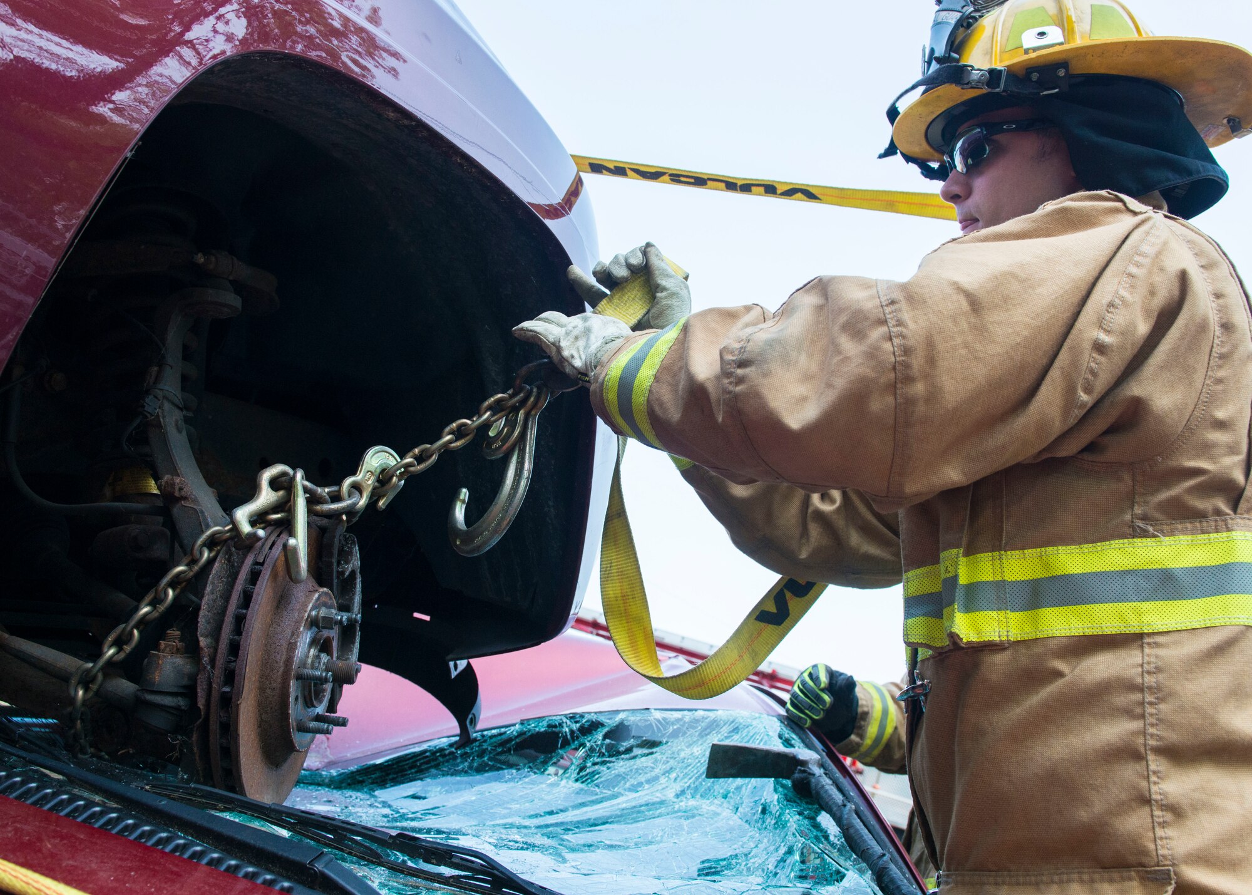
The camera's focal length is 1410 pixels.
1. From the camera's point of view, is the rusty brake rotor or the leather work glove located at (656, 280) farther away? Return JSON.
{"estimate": "leather work glove"}
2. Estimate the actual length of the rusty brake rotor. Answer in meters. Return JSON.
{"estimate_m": 0.27}
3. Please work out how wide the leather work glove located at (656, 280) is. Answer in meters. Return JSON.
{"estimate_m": 0.11}
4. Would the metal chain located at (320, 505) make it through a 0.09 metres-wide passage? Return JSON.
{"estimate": true}
